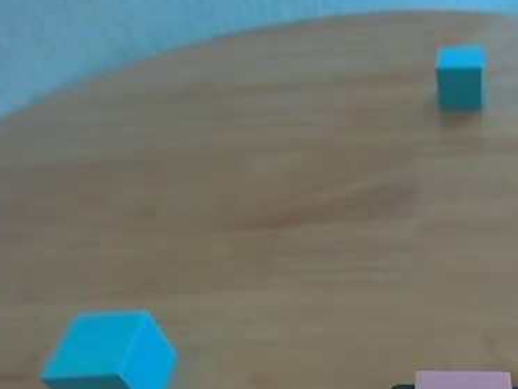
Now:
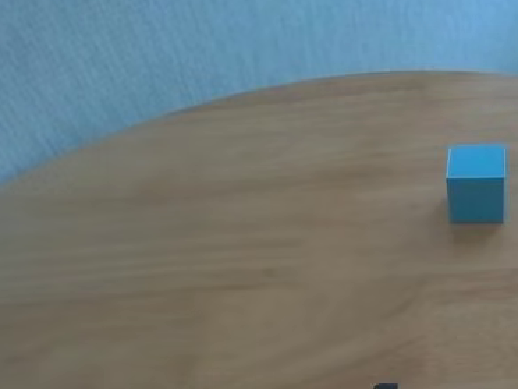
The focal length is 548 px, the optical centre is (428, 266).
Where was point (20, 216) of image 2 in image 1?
[82, 109]
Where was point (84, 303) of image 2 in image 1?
[143, 162]
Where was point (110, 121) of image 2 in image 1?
[151, 47]
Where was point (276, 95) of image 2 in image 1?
[295, 27]
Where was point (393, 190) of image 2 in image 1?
[394, 89]
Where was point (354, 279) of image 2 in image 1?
[361, 145]
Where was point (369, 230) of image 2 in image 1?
[374, 115]
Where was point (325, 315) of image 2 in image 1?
[338, 166]
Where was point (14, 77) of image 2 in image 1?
out of view
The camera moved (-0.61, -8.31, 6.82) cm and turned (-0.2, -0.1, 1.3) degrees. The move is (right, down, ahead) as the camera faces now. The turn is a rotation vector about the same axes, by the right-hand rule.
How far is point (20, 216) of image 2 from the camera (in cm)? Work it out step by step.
Match in image 1: (82, 109)
Lens distortion: too large to triangulate
Depth by eye ~ 34.3 cm
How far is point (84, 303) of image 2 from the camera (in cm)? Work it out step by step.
Match in image 1: (143, 162)
Lens distortion: small
Corrected for the turn = (143, 162) rotated by (0.2, 0.1, -1.3) degrees = (142, 167)
Shift in y = 167 - 303 = -136 px
Pixels from centre = 167 - 266 = -99 px
Depth = (focal length * move down - pixels from centre * move ahead) / shift = (548 * (-8.31) - (-99) * 6.82) / (-136) = (-4553.88 - (-675.18)) / (-136) = -3878.7 / (-136) = 28.5 cm
